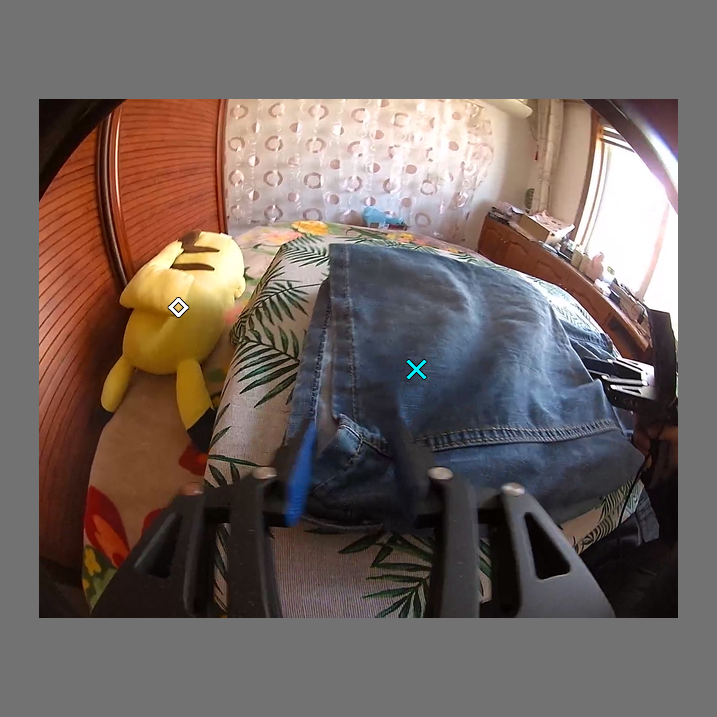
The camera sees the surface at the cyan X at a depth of 125 mm.
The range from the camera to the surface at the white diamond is 306 mm.
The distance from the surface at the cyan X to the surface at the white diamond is 364 mm.
